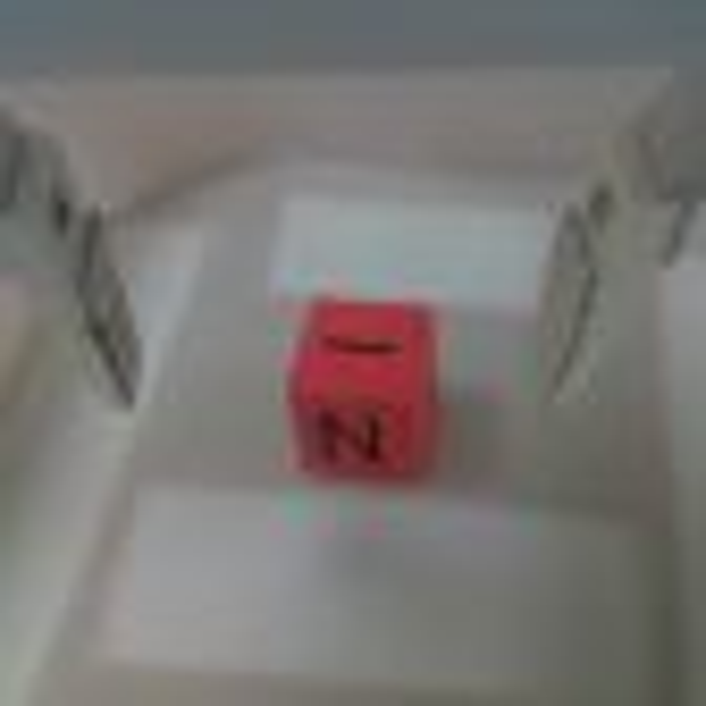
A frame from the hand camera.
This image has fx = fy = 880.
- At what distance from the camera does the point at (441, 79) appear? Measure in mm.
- Looking through the camera, the point at (441, 79) is about 320mm away.
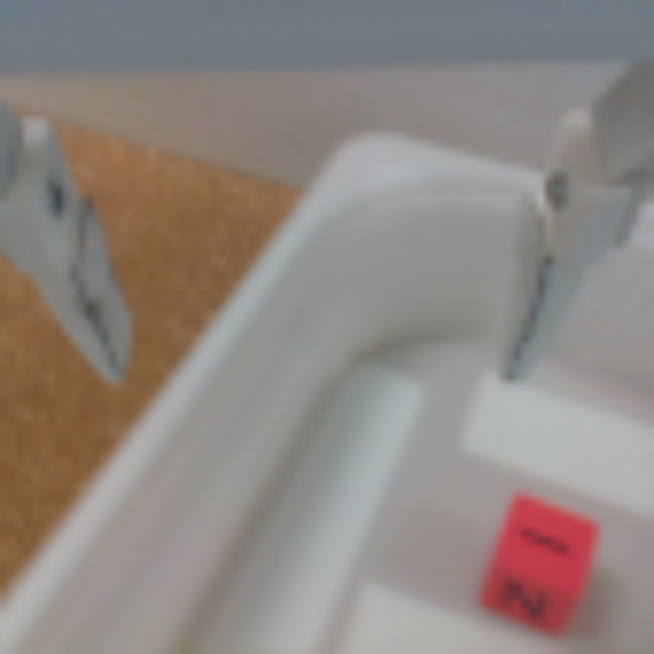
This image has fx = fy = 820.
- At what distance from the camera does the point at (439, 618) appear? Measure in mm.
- Looking through the camera, the point at (439, 618) is about 335mm away.
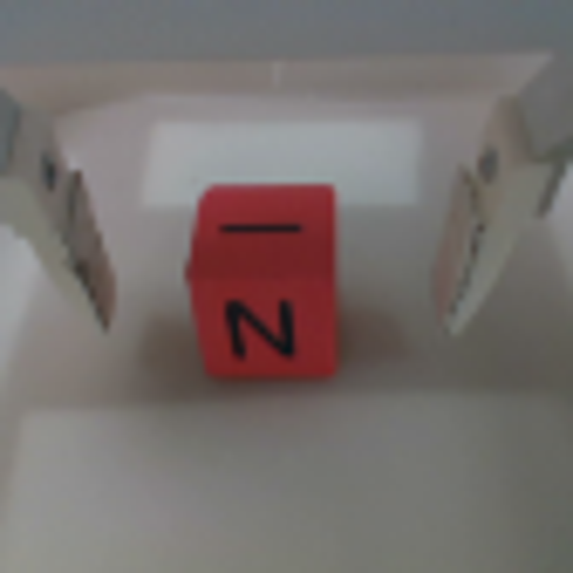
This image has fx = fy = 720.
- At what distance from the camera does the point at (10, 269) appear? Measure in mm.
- Looking through the camera, the point at (10, 269) is about 218mm away.
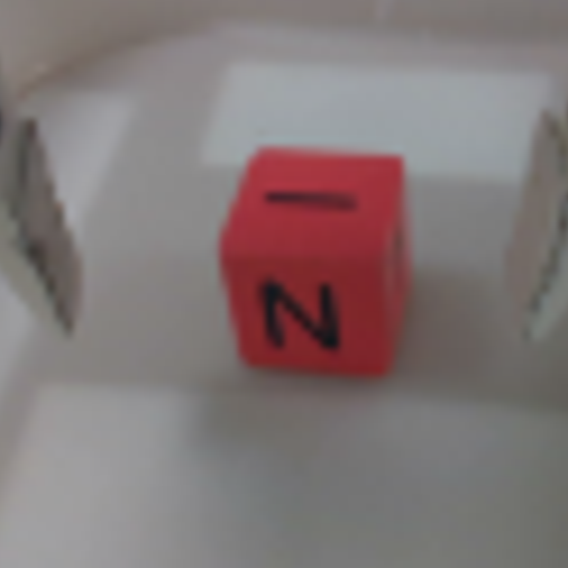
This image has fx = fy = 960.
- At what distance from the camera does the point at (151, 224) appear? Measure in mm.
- Looking through the camera, the point at (151, 224) is about 257mm away.
